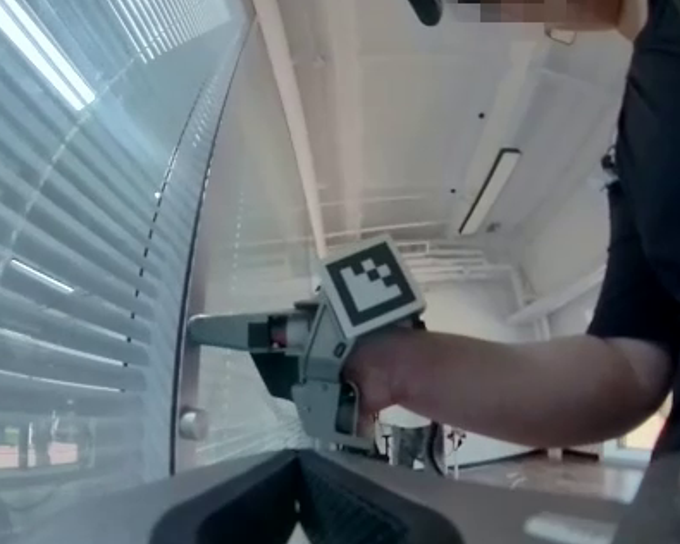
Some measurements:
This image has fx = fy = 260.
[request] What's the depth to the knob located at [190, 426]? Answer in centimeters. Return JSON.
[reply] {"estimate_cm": 17.6}
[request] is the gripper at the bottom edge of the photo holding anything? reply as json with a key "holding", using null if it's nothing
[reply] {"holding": null}
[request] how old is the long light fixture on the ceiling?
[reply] can't tell from the photo
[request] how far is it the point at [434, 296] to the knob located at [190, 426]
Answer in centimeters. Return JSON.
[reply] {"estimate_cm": 355.0}
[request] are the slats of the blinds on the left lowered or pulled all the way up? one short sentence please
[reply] the blinds are lowered, with their slats spread down the window.
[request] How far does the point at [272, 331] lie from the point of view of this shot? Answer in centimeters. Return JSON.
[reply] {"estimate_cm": 19.5}
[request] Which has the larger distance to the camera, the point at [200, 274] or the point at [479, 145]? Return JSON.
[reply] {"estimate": "point at [479, 145]"}
